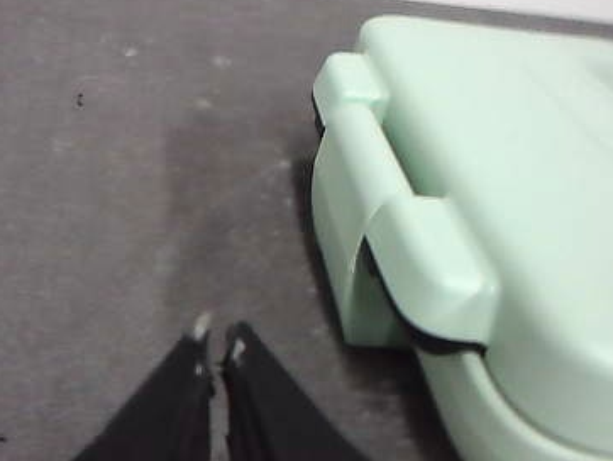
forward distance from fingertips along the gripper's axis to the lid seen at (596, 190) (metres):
0.15
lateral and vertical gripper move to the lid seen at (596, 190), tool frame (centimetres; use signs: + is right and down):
(13, 3)
